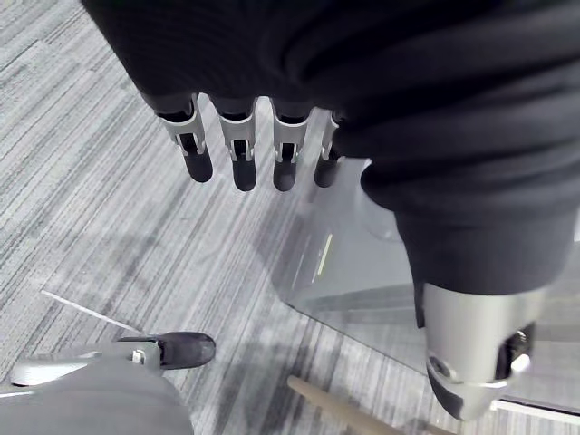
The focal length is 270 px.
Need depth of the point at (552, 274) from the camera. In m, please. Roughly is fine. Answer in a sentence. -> I'd say 0.06 metres.
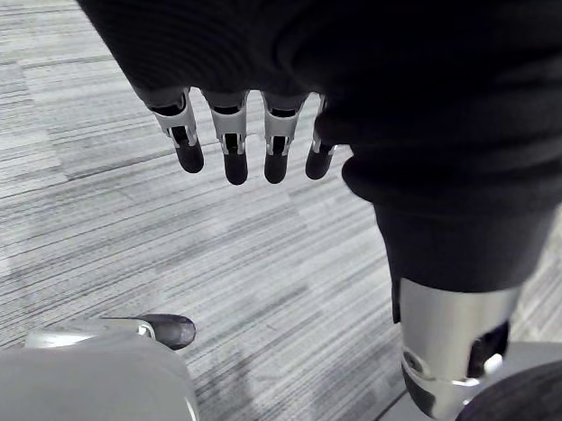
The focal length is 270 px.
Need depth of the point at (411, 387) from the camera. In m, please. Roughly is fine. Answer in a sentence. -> I'd say 0.12 metres.
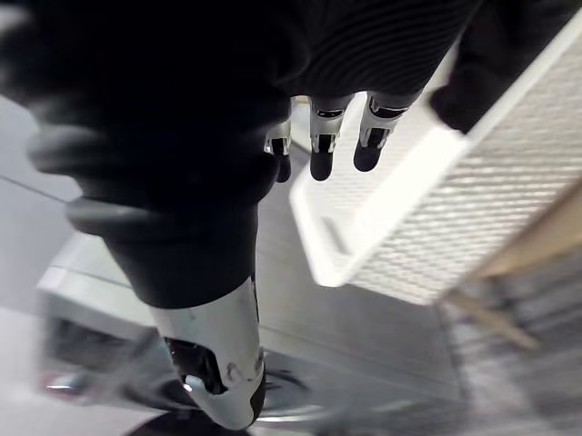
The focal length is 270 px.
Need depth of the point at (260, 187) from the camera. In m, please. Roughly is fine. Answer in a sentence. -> I'd say 0.06 metres.
